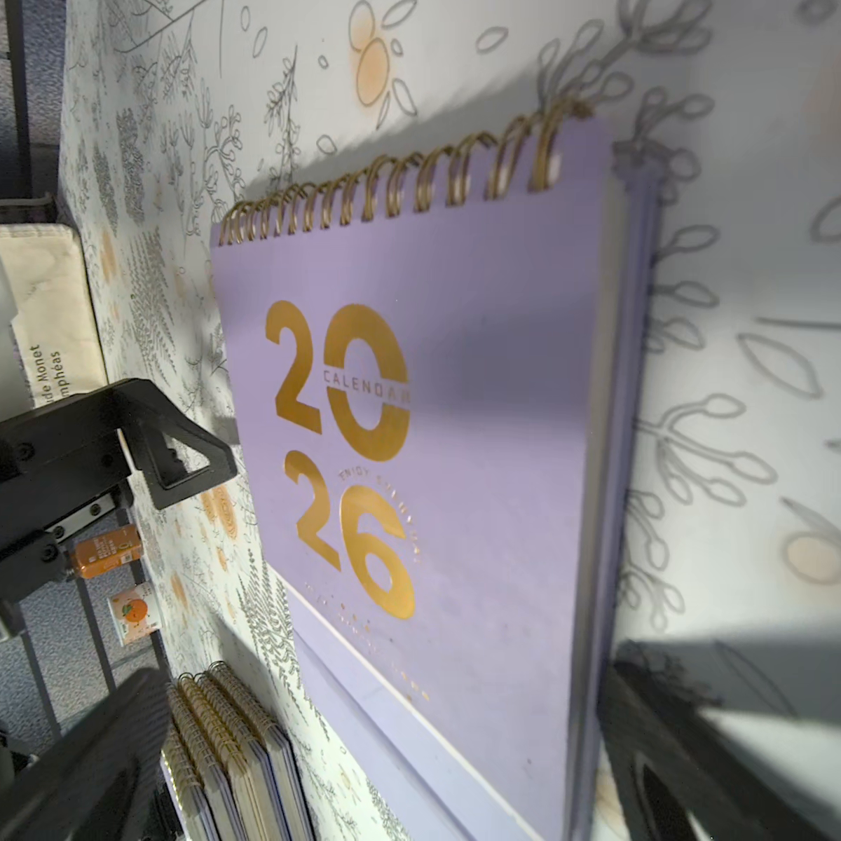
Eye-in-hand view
- Right or left: which way to slide the gripper toward the gold spiral binding at (x=243, y=226)? Answer in JSON.
- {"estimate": "left"}
- Advance the TCP 0.04 meters along its approach direction: would it remain short of the gold spiral binding at (x=243, y=226)? Answer in JSON.
- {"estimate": true}
